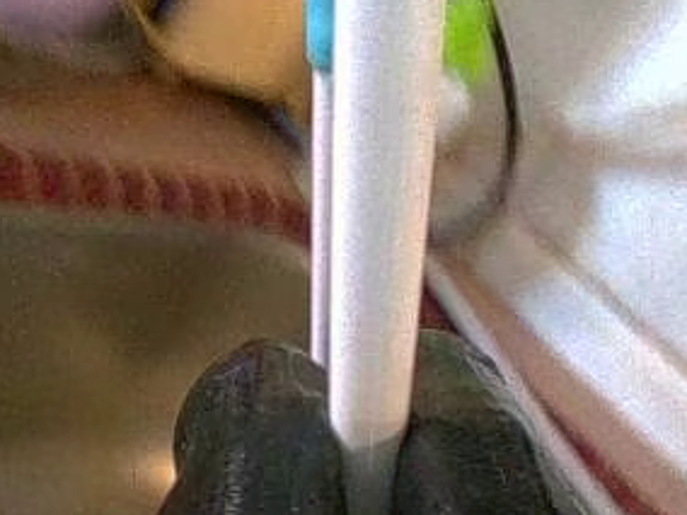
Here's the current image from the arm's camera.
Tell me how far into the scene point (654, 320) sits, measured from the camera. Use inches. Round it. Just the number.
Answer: 18
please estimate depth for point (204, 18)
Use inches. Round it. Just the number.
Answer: 16
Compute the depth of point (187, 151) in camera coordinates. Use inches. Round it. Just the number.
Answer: 16
